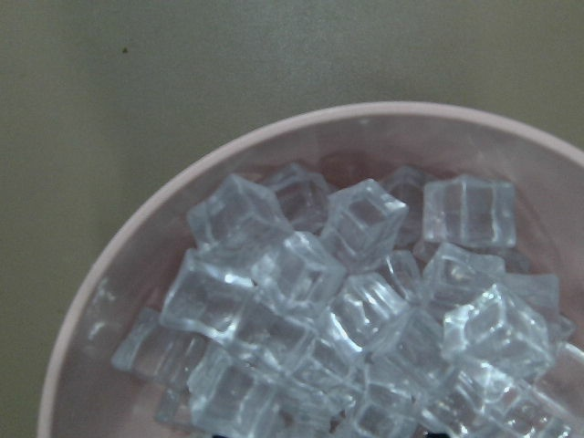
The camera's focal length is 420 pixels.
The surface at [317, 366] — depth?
about 14.5 cm
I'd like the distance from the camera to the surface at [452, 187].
about 14.8 cm
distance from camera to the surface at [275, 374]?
about 14.6 cm
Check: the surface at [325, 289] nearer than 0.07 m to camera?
no
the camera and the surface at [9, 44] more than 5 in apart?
yes
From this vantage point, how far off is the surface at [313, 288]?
about 14.4 cm
